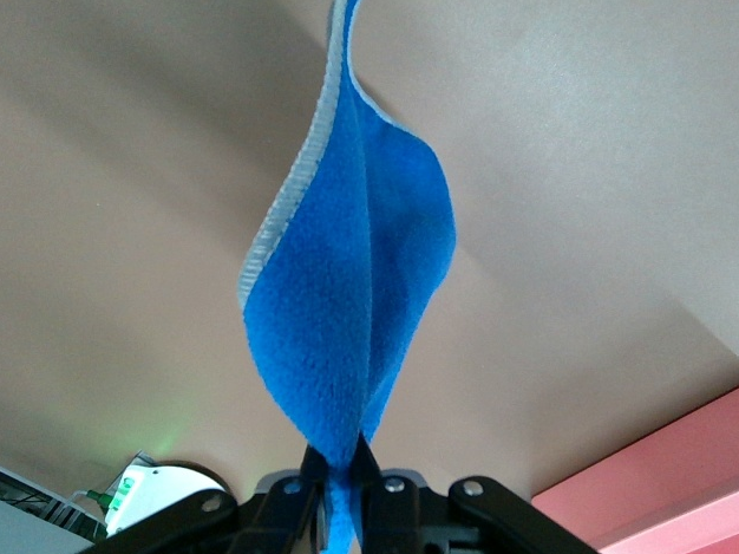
[request] Which is at a greater distance from the camera, the cloth at (353, 314) or the red tray at (684, 468)?
[reply] Between the red tray at (684, 468) and the cloth at (353, 314), the one that lies farther from the camera is the red tray.
[request] Is pixel (642, 337) or is pixel (639, 23) the farther one from the camera?
[reply] Of pixel (642, 337) and pixel (639, 23), the more distant from the viewpoint is pixel (642, 337).
[request] Compare the depth of pixel (38, 262) and pixel (399, 332). Which is farther?
[reply] When pixel (38, 262) and pixel (399, 332) are compared by camera distance, the farther is pixel (38, 262).
[request] For this image, determine the depth of pixel (592, 157).
[reply] Pixel (592, 157) has a depth from the camera of 14.6 inches.
[request] Distance of pixel (592, 358) from the lens?
[reply] The z-distance from the camera to pixel (592, 358) is 18.5 inches.
[request] What's the z-distance of pixel (371, 390) from the camera?
[reply] Pixel (371, 390) sits 7.3 inches from the camera.
[request] Find the distance between pixel (38, 262) and pixel (399, 332).
[reply] A string stretched from pixel (38, 262) to pixel (399, 332) would measure 18.0 inches.
